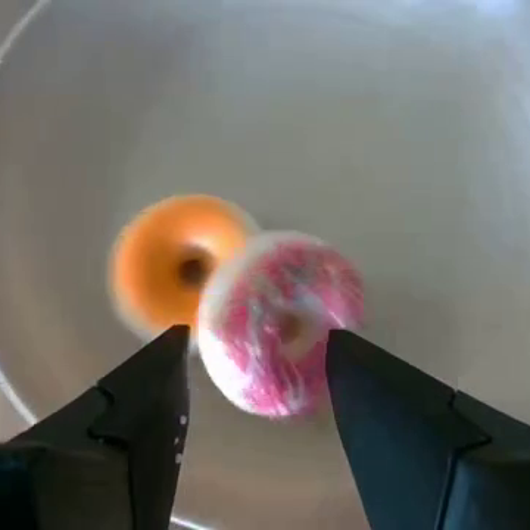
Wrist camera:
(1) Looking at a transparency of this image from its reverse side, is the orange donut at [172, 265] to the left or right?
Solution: right
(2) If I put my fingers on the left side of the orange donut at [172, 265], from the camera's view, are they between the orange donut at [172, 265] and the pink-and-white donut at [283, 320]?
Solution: no
